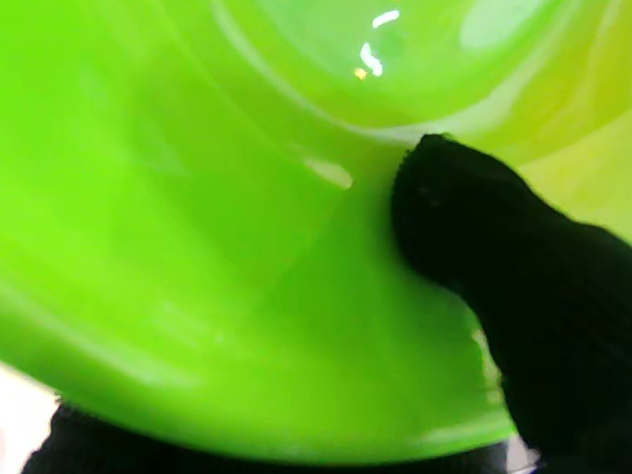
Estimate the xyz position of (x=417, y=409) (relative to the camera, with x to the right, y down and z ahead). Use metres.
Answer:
(0.018, 0.030, 0.085)

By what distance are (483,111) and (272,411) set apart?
9.3cm

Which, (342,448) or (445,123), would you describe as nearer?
(342,448)

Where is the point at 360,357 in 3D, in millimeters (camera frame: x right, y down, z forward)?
(8, 22, 89)

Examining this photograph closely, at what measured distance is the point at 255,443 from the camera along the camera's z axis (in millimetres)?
77

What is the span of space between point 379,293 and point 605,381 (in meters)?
0.046

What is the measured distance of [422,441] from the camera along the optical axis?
8.2cm

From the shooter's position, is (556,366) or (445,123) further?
(445,123)

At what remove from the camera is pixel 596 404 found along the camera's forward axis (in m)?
0.055

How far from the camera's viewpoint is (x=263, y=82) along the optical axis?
0.364 ft

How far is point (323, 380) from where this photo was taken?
0.086m

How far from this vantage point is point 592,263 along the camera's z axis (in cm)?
6.3

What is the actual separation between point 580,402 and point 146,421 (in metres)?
0.060

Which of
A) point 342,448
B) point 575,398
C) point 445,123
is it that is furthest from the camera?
point 445,123

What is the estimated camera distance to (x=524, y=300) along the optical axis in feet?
0.214

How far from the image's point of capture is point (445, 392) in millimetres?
86

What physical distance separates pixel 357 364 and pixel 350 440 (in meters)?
0.013
